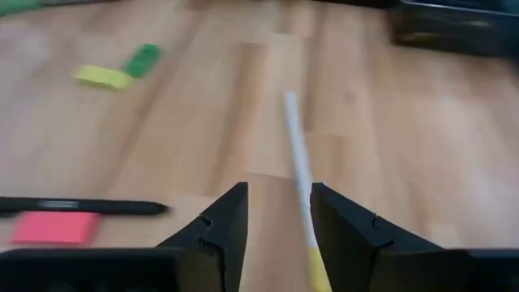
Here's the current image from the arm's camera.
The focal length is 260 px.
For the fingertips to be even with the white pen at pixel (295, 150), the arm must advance 10.5 cm.
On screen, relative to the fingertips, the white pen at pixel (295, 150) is higher.
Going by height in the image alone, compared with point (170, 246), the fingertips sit higher.
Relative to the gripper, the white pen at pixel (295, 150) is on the right.
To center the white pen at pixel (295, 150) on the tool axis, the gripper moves 2.0 cm right and 2.2 cm down.
